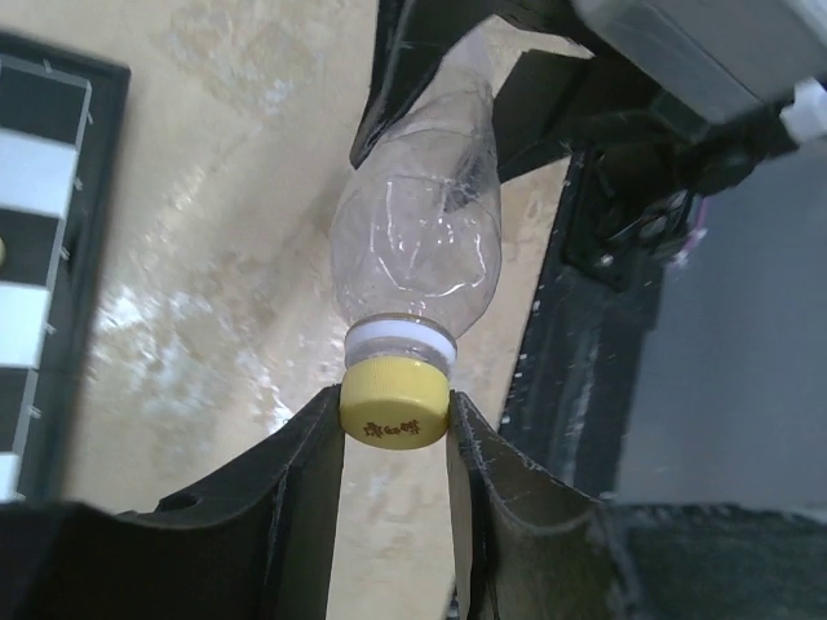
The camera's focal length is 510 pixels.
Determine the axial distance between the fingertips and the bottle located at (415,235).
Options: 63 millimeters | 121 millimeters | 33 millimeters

33 millimeters

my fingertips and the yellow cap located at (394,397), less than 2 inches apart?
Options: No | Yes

Yes

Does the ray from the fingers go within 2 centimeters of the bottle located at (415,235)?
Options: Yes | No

No

